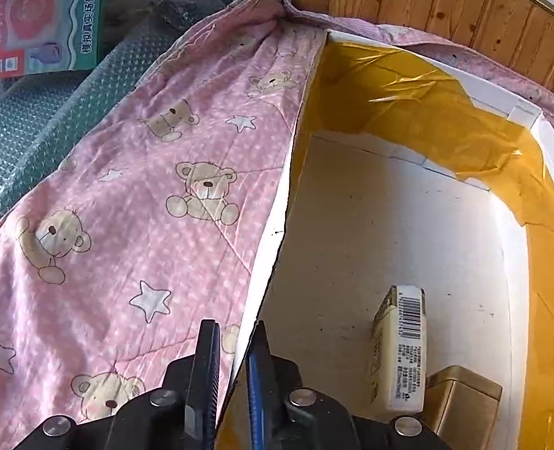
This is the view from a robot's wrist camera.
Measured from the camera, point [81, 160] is 29 cm away.
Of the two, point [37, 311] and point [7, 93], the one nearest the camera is point [37, 311].
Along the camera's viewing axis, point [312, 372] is 20 cm out.
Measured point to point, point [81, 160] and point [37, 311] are 17 cm apart.
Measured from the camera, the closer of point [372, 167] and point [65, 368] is point [65, 368].
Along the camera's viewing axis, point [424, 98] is 28 cm out.
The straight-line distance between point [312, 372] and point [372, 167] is 19 cm.
